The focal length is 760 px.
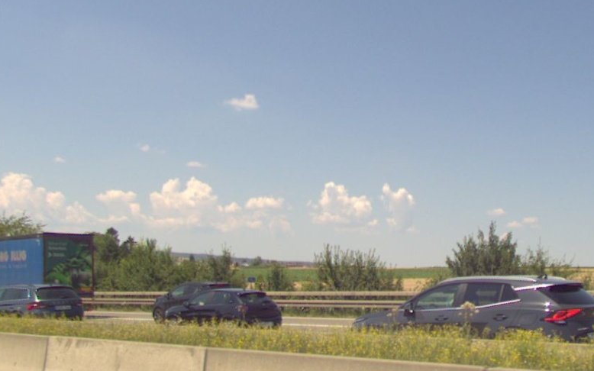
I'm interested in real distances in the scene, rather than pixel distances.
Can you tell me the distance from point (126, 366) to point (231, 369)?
74.4 inches

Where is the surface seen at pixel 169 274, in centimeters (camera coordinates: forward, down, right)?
(4908, 556, -811)

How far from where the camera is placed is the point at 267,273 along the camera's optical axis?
1650 inches

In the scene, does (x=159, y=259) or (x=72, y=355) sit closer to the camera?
(x=72, y=355)

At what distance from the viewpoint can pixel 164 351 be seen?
8664 mm

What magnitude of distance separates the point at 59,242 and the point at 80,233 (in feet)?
3.75

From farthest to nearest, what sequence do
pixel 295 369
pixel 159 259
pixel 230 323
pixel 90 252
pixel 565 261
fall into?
pixel 159 259 → pixel 90 252 → pixel 565 261 → pixel 230 323 → pixel 295 369

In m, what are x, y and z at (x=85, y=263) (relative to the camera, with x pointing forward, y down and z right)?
(36.71, 3.66, -9.95)

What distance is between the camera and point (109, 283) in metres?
52.1

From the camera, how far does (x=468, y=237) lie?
33748 mm

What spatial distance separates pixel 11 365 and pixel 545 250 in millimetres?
24162

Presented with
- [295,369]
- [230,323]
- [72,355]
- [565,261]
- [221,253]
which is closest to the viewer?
[295,369]

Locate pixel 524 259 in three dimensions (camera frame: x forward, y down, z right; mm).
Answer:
(32085, 3096, 9799)

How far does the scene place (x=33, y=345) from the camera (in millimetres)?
10785

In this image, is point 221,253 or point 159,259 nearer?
point 221,253

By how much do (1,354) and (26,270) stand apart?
2636 cm

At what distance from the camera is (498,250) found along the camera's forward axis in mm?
31931

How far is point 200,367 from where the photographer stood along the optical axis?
8.18m

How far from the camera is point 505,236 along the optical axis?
32650 millimetres

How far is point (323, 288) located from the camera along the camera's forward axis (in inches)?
1571

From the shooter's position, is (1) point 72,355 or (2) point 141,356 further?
(1) point 72,355

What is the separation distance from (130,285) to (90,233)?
506 inches

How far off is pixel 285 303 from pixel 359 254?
17.0 metres
